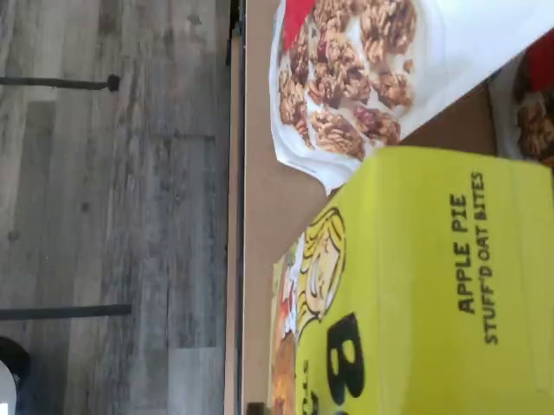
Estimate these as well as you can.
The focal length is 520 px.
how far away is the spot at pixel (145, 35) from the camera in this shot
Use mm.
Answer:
Close to 1143 mm.
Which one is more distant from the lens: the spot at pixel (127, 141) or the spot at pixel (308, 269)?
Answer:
The farther one is the spot at pixel (127, 141).
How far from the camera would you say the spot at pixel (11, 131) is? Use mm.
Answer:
1040 mm, roughly.
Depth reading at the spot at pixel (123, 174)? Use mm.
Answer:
Roughly 1040 mm from the viewpoint.
